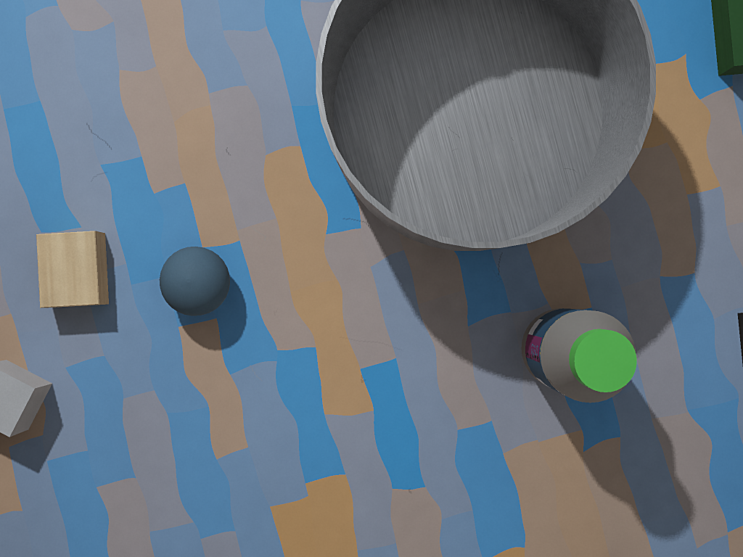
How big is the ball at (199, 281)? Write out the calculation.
Actual span ~ 3.9 cm
Endpoints: (159, 281), (229, 281)
Span in the image = 229 - 159 = 70 px
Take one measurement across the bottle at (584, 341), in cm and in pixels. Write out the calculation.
Actual span ~ 4.6 cm
Endpoints: (559, 392), (599, 312)
Span in the image = sqrt((599 - 559)**2 + (392 - 312)**2) = 89 px
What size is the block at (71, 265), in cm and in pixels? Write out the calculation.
Actual span ~ 4.2 cm
Endpoints: (70, 232), (74, 305)
Span in the image = sqrt((74 - 70)**2 + (305 - 232)**2) = 73 px
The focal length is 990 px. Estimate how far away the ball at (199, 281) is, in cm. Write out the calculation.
Depth = focal length * actual span / span in the image = 990 * 3.9 / 70 = 55.2 cm
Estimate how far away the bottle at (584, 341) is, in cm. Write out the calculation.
Depth = focal length * actual span / span in the image = 990 * 4.6 / 89 = 51.2 cm
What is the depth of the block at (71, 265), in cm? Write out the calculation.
Depth = focal length * actual span / span in the image = 990 * 4.2 / 73 = 57.0 cm
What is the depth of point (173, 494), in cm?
58.2
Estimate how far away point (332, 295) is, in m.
0.584
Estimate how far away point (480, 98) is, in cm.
58.2
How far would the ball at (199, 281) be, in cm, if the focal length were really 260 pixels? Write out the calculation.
Depth = focal length * actual span / span in the image = 260 * 3.9 / 70 = 14.5 cm
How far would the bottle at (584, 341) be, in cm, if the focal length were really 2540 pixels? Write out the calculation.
Depth = focal length * actual span / span in the image = 2540 * 4.6 / 89 = 131.3 cm
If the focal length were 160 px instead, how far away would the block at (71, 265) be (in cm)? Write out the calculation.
Depth = focal length * actual span / span in the image = 160 * 4.2 / 73 = 9.2 cm
